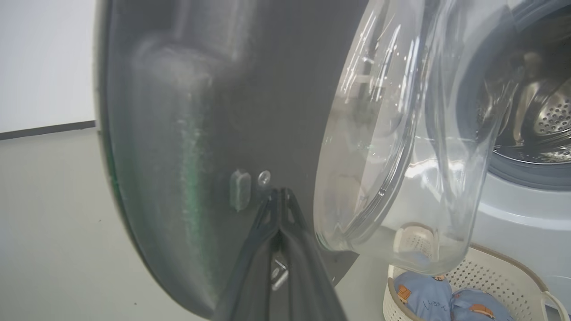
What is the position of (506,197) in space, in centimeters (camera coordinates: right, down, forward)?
(43.4, 8.1, 41.6)

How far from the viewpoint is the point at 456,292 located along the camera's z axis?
1.507 feet

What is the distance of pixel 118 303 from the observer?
1.691 ft

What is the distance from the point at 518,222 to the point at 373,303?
34.0 centimetres

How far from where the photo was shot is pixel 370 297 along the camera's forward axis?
51.0 centimetres

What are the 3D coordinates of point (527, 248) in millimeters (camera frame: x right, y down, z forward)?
(496, 188, 426)

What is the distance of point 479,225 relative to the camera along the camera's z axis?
0.462 metres

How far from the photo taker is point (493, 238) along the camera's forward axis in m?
0.456

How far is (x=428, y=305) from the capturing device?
1.425 feet

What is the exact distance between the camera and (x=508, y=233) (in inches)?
17.14

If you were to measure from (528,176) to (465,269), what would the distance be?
0.843ft

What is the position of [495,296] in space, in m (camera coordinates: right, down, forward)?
(0.469, 0.313, 0.466)

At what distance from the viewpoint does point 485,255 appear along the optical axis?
47.3 cm

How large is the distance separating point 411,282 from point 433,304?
5.2 centimetres

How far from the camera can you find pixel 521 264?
42.5 cm
